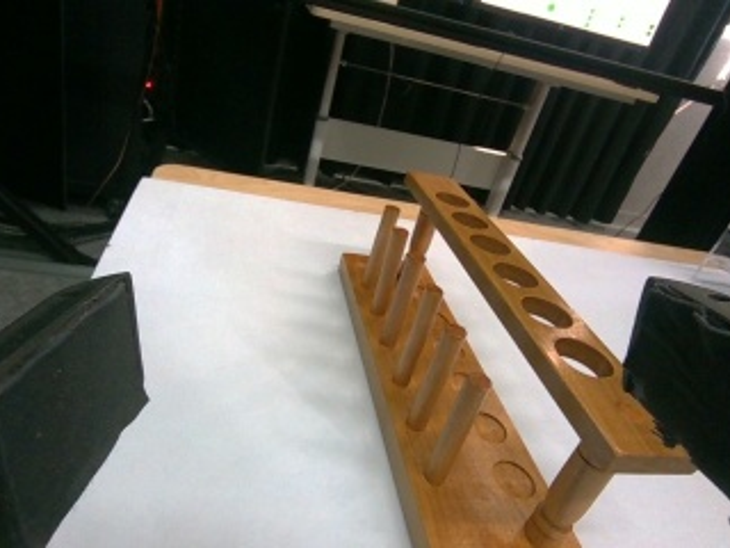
The actual distance between the spot at <179, 101> and the spot at <21, 425> is close to 83.3 inches.
A string stretched from the spot at <206, 94> to the spot at <343, 476> would measure 72.4 inches.
Between the spot at <612, 197> and the spot at <343, 275>, the distance is 104.9 inches.
